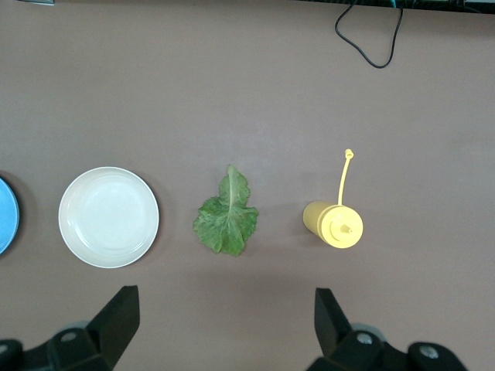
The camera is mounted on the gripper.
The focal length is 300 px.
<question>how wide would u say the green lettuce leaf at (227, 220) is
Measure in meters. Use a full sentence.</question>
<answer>To fit around the green lettuce leaf at (227, 220), the fingers should spread 0.111 m.</answer>
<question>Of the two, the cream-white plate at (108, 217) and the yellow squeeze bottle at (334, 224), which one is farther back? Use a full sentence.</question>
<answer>From the camera's viewpoint, the farther of the cream-white plate at (108, 217) and the yellow squeeze bottle at (334, 224) is the cream-white plate.</answer>
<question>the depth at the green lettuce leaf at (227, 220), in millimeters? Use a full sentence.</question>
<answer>The z-distance from the camera to the green lettuce leaf at (227, 220) is 580 mm.</answer>
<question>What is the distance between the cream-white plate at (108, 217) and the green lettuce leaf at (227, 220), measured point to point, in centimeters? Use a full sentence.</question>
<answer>The 3D distance between the cream-white plate at (108, 217) and the green lettuce leaf at (227, 220) comes to 23.9 cm.</answer>
